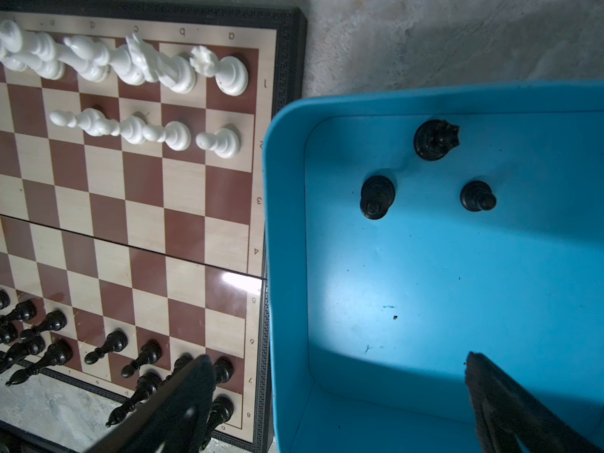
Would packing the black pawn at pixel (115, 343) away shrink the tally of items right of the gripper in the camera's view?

no

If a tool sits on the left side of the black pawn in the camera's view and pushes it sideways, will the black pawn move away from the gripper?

no

